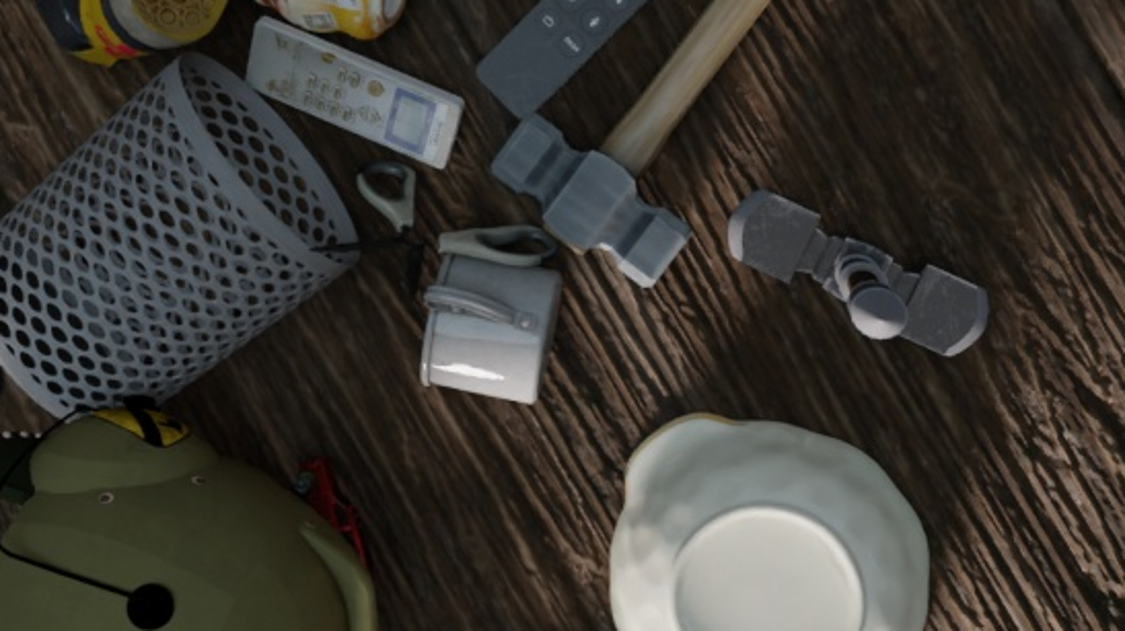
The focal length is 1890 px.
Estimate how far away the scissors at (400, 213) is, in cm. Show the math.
Opposite edges: (353, 179), (546, 265)
True size across the view ≈ 12.2 cm
Apparent size = √((546 − 353)² + (265 − 179)²) = 211 px
Distance = focal length × true size / apparent size = 1890 × 12.2 / 211 = 109.3 cm
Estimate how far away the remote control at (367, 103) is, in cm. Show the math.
Opposite edges: (248, 51), (456, 138)
True size across the view ≈ 13.6 cm
Apparent size = √((456 − 248)² + (138 − 51)²) = 225 px
Distance = focal length × true size / apparent size = 1890 × 13.6 / 225 = 114.2 cm
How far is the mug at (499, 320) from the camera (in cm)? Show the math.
Opposite edges: (496, 262), (471, 394)
True size across the view ≈ 7.8 cm
Apparent size = √((496 − 471)² + (394 − 262)²) = 134 px
Distance = focal length × true size / apparent size = 1890 × 7.8 / 134 = 110.0 cm
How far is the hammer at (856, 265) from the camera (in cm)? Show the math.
Opposite edges: (727, 221), (981, 336)
True size across the view ≈ 14.0 cm
Apparent size = √((981 − 727)² + (336 − 221)²) = 279 px
Distance = focal length × true size / apparent size = 1890 × 14.0 / 279 = 94.8 cm
